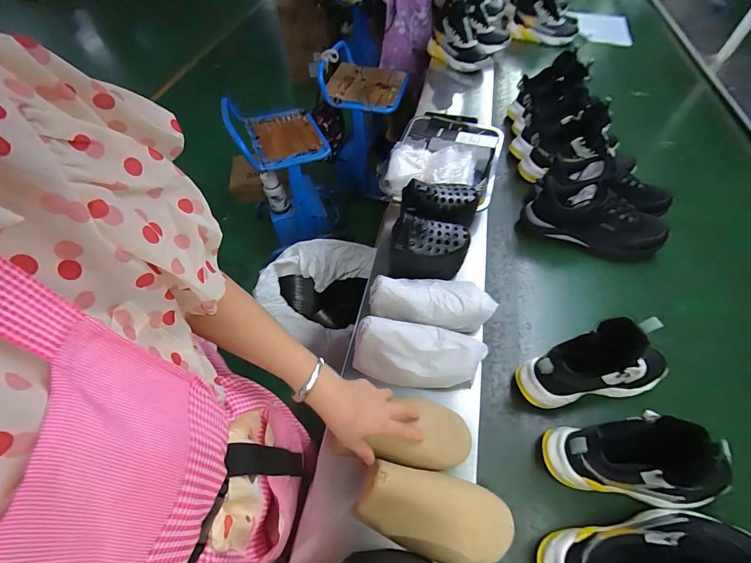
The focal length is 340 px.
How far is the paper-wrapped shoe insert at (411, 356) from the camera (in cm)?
58.2
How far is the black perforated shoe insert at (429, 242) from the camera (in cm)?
65.8
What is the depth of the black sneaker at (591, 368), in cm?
54.4
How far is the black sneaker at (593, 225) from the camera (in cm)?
75.1
